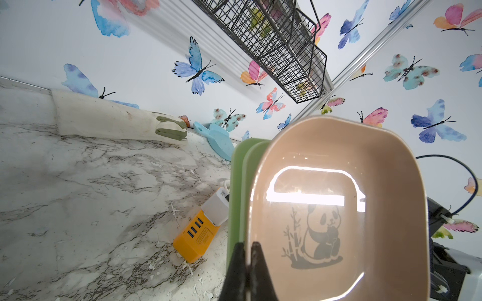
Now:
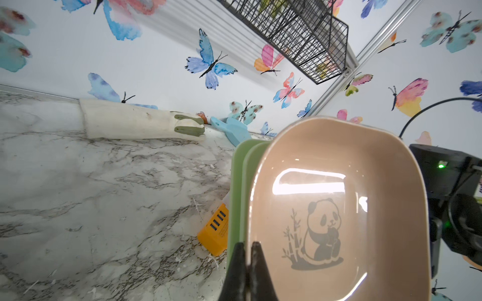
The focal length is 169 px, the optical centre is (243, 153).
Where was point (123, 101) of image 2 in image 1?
[102, 96]
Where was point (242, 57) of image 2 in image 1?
[230, 68]
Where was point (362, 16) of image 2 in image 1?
[339, 47]
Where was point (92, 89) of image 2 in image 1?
[67, 80]
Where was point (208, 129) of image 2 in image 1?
[190, 133]
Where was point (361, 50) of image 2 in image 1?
[336, 76]
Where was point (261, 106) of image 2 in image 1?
[244, 115]
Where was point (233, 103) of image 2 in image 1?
[217, 110]
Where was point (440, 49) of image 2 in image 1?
[398, 86]
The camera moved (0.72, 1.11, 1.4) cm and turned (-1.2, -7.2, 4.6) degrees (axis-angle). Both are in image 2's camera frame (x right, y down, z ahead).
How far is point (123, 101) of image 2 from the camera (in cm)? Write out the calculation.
Same point in image 1: (102, 96)
Lens distortion: small
With the camera's turn undone = (102, 96) rotated by (1.2, 7.2, -4.6) degrees = (130, 107)
Disparity in x = 130 - 123 = 7 px, too small to triangulate
Depth by eye ≈ 38.5 cm
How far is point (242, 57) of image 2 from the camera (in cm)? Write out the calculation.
Same point in image 1: (230, 68)
Lens distortion: small, but non-square pixels can throw off triangulation
Depth by eye ≈ 45.5 cm
